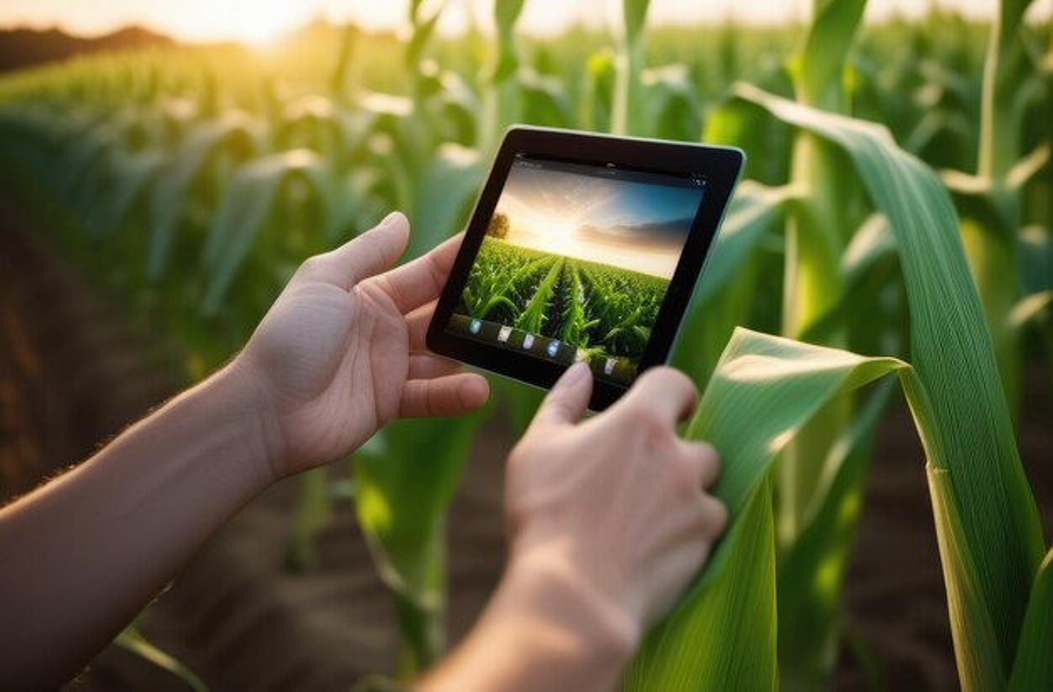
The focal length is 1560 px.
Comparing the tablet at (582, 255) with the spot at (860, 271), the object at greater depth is the spot at (860, 271).
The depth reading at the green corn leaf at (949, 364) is 34 inches.
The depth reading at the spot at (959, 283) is 36 inches.
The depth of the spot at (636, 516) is 30 inches.
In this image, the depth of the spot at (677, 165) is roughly 37 inches.
